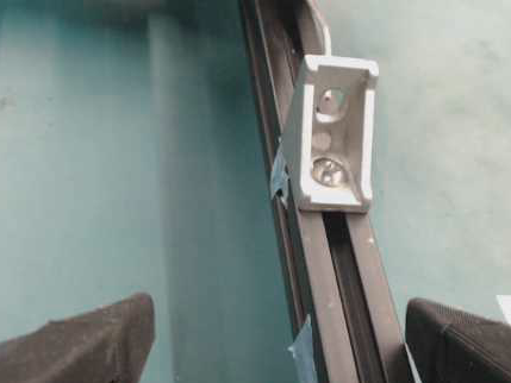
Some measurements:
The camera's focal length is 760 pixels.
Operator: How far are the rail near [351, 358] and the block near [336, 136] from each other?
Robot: about 6.7 cm
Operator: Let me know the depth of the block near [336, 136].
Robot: about 20.0 cm
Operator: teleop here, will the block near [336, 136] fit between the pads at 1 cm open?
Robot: no
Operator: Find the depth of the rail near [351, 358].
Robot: about 16.1 cm
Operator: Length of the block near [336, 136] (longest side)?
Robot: about 3.8 cm
